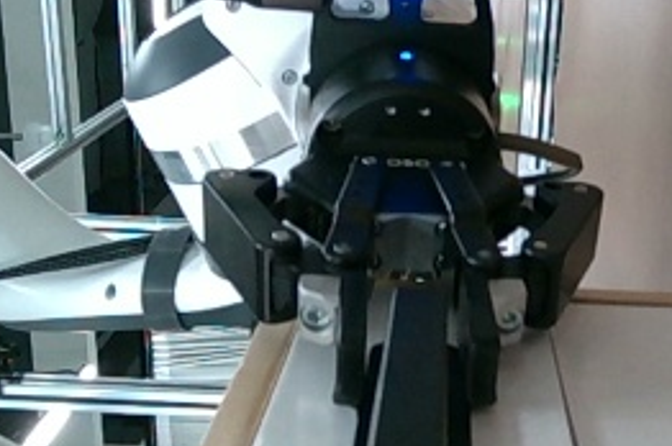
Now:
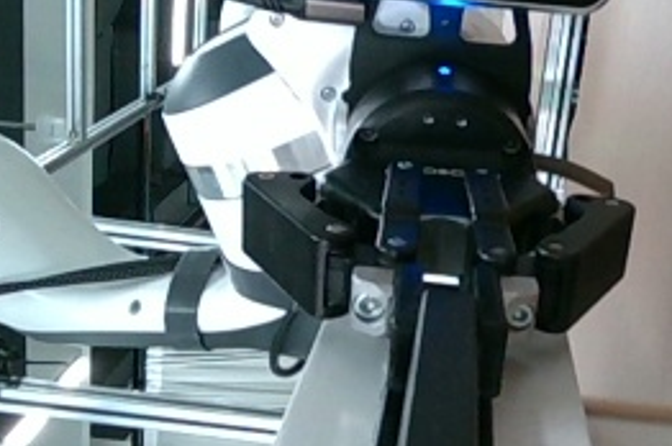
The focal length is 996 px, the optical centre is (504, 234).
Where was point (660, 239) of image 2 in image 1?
[643, 177]
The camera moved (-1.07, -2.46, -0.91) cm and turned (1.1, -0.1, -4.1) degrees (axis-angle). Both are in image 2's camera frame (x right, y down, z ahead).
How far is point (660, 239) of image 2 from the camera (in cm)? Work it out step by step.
In image 1: (643, 177)
Lens distortion: small
Corrected for the turn = (643, 177) rotated by (-1.1, 0.1, 4.1) degrees = (648, 206)
Disparity in y = 206 - 239 = -33 px
Pixels from centre = 206 - 234 = -28 px
Depth = (focal length · move down - pixels from centre · move ahead) / disparity = (996 · (-2.46) - (-28) · (-0.91)) / (-33) = (-2450.16 - 25.48) / (-33) = -2475.64 / (-33) = 75.0 cm
